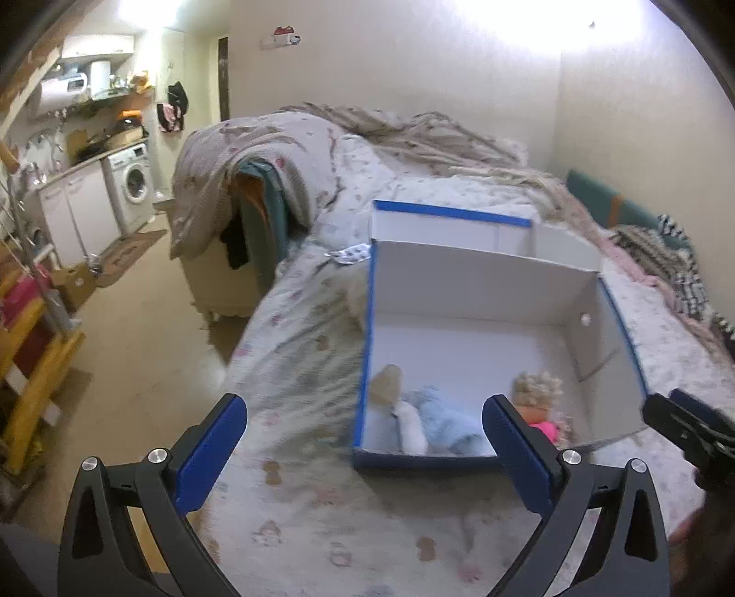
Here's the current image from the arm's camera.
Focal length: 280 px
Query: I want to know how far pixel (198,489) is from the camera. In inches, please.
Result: 2.5in
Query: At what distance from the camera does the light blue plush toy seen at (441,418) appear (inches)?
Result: 9.0in
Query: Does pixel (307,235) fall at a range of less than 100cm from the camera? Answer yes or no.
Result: yes
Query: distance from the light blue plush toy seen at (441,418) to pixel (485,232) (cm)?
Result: 42.1cm
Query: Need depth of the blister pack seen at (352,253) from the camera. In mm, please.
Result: 591mm
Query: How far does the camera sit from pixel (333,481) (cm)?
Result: 25.3cm
